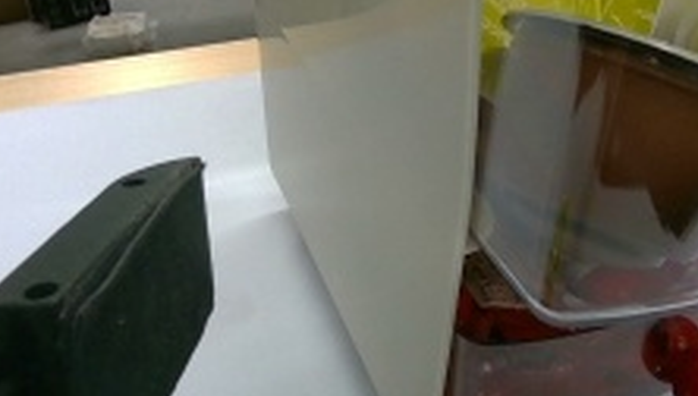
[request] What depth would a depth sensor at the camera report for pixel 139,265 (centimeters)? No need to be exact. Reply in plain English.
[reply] Somewhere near 8 cm.
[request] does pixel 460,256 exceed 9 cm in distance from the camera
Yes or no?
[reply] yes
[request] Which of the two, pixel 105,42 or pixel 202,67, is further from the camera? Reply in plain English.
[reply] Pixel 105,42 is the farther one.
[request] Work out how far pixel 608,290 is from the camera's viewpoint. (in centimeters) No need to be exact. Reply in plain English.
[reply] Pixel 608,290 sits about 13 cm away.
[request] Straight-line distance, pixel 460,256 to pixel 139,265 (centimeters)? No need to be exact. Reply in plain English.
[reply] Best guess: 6 cm.
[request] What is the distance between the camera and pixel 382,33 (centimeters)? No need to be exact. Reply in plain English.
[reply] 12 cm or so.
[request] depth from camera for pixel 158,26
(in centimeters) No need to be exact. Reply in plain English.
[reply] Close to 204 cm.
